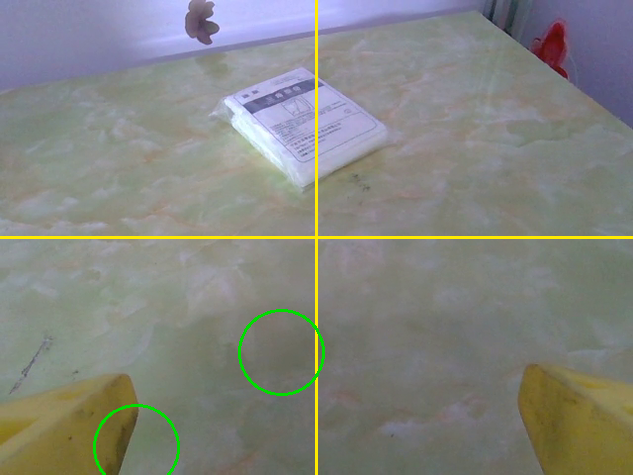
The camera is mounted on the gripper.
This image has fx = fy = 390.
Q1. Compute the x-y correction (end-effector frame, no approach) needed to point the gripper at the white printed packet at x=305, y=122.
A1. Left by 1.1 centimetres and up by 3.6 centimetres.

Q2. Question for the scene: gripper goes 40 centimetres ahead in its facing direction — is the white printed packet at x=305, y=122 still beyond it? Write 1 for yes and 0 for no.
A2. 0

